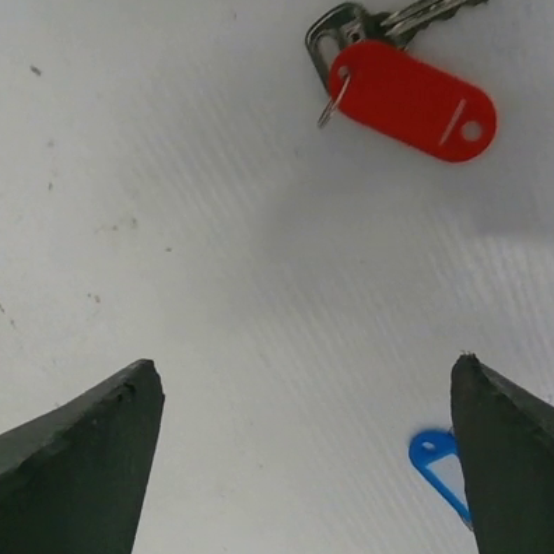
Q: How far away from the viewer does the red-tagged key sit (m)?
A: 0.166 metres.
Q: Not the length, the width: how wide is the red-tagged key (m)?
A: 0.021 metres.
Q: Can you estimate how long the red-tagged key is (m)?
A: 0.049 metres.
